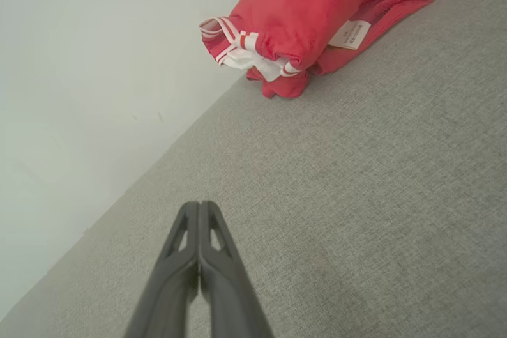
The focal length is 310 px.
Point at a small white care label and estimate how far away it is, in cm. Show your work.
Pixel: (351, 34)
Opposite edges: (342, 47), (357, 21)
Size in pixels = √((357 − 342)² + (47 − 21)²) = 30 px
Physical size ≈ 2.2 cm
Distance from the camera = focal length × physical size / size in pixels = 310 × 2.2 / 30 = 22.7 cm
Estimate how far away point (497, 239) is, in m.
0.118
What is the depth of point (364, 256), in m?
0.150
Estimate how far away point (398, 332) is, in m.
0.125
